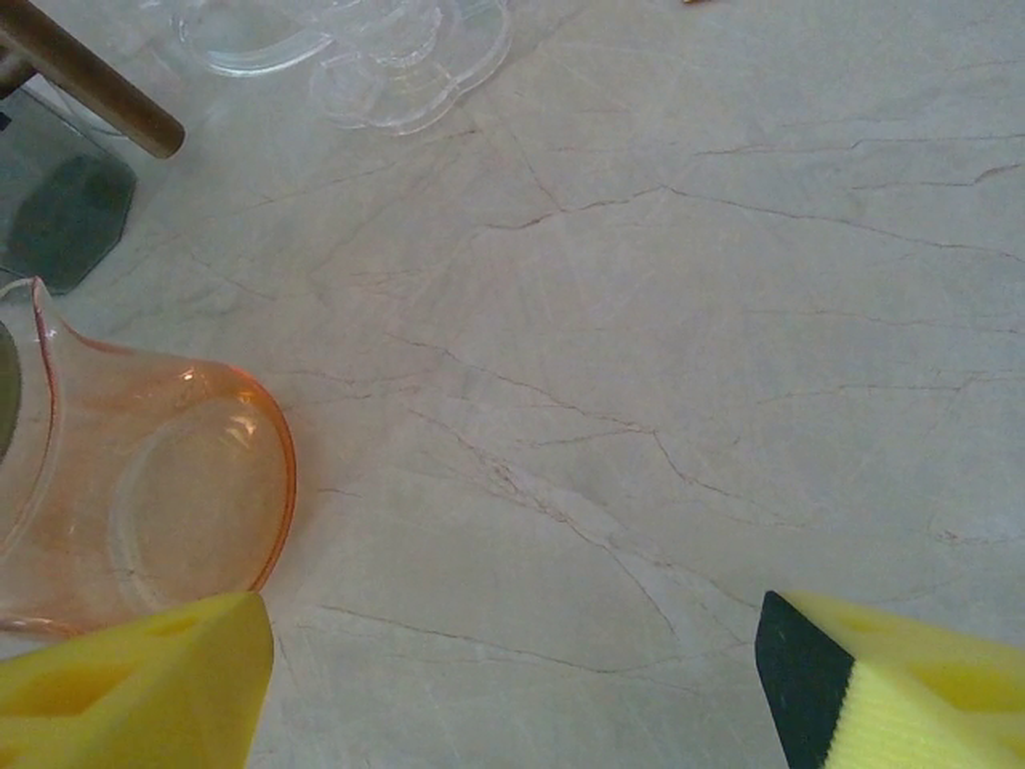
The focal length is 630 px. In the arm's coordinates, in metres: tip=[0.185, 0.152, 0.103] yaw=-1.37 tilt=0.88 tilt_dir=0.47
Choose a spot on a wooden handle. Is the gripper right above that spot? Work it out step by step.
Wooden handle: pixel (80, 82)
Where the gripper would land: (619, 628)
Error right in the picture ≈ -0.189 m
Error up in the picture ≈ 0.207 m
Picture right, in the arm's axes = (cos(yaw), sin(yaw)) = (cos(-1.37), sin(-1.37)) = (0.199, -0.980)
Picture up, in the arm's axes = (-sin(yaw), cos(yaw)) = (0.980, 0.199)
Move = error right · picture right + error up · picture up = -0.189 · (0.199, -0.980) + 0.207 · (0.980, 0.199) = (0.165, 0.226) m
Goal = tip + move = (0.185, 0.152) + (0.165, 0.226) = (0.350, 0.378) m
Length of the move = √(0.165² + 0.226²) = 0.280 m
Lined up (within 0.02 m)? 0.280 ≥ 0.02, so no
